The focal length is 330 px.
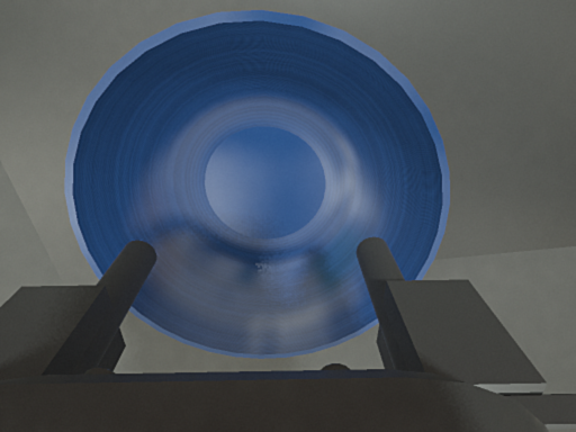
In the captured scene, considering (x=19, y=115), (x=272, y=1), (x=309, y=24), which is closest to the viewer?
(x=309, y=24)

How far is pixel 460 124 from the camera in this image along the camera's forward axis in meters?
0.175

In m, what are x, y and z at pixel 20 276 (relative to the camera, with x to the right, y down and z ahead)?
(-0.174, 0.039, 0.218)

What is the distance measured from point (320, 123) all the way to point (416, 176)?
0.175 ft

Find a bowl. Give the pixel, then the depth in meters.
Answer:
(257, 179), 0.183 meters

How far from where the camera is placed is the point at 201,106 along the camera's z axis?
0.514 ft

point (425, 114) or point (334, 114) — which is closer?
point (425, 114)

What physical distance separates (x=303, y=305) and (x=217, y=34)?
14.1cm

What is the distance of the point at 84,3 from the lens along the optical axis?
0.488 feet

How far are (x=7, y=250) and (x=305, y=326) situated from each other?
19.1 centimetres

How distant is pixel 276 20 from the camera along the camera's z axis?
10.9cm

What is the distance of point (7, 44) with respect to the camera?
0.155 m

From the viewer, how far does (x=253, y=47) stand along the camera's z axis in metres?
0.128

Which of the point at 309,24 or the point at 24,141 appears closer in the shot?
the point at 309,24

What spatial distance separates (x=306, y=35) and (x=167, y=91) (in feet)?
0.207

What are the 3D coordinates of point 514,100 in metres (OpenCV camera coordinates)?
(0.116, -0.059, 0.170)

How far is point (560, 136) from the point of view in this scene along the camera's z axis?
0.179 metres

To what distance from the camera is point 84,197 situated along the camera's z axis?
141 mm
